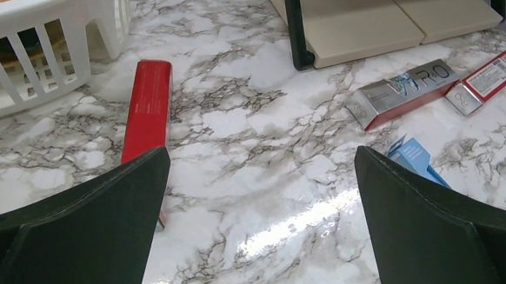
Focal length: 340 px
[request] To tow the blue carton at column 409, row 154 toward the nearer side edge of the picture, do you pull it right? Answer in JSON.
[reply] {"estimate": "yes"}
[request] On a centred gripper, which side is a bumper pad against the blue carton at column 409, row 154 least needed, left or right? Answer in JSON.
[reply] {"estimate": "left"}
